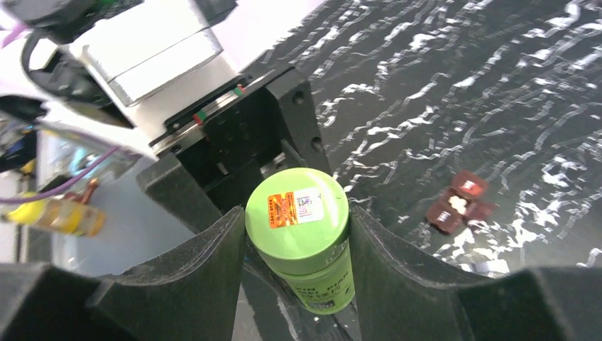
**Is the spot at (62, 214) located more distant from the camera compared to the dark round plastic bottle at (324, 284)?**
yes

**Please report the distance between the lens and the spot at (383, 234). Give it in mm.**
104 mm

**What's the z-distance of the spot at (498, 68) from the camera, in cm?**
48.0 cm

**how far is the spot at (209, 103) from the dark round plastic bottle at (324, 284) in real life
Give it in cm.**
11.2 cm

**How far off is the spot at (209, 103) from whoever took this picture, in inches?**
6.4 in

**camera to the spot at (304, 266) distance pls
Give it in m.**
0.136 m

